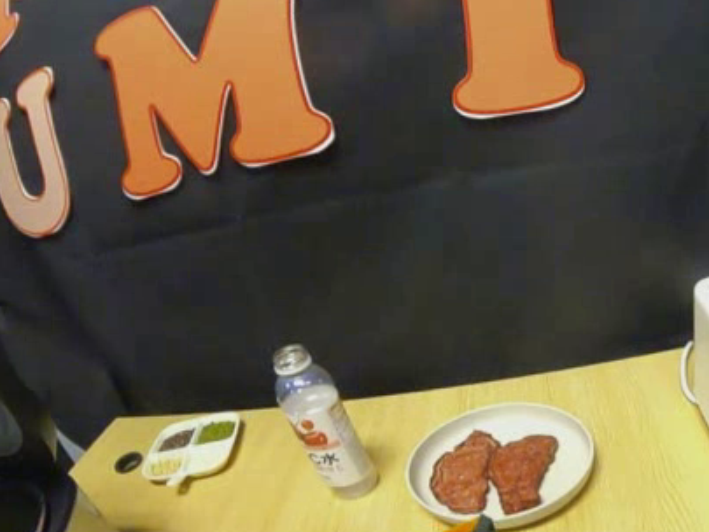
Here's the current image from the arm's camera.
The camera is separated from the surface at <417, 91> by 652 millimeters.
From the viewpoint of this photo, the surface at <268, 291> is 813 millimeters away.
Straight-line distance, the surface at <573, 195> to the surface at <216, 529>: 626 millimeters.
